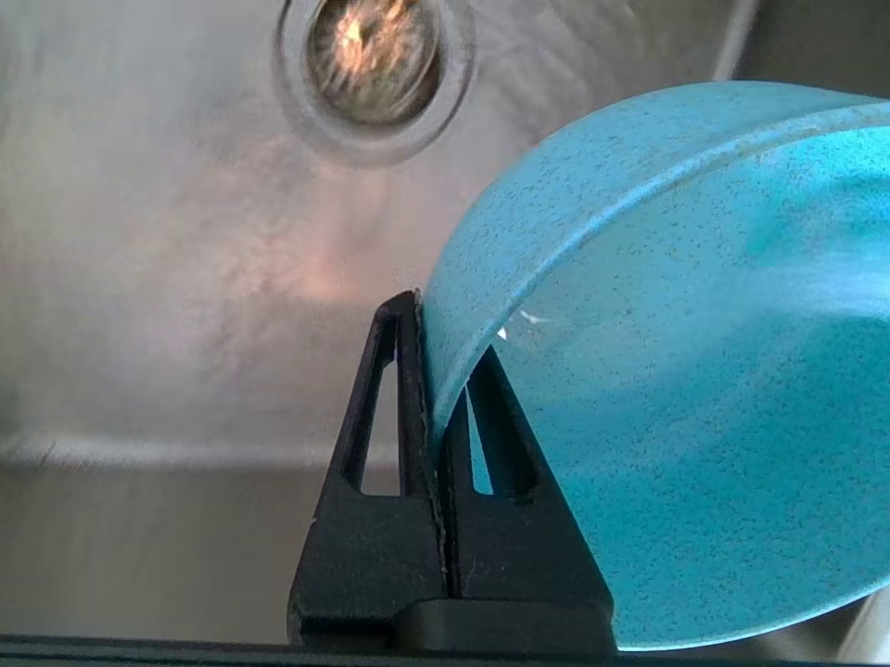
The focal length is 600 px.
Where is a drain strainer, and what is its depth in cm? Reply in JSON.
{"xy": [371, 54], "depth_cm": 34.2}
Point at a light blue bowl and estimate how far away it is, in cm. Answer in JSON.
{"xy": [696, 267], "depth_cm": 14.3}
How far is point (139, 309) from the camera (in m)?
0.363
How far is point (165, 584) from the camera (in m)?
0.309
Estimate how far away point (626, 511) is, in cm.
15.0
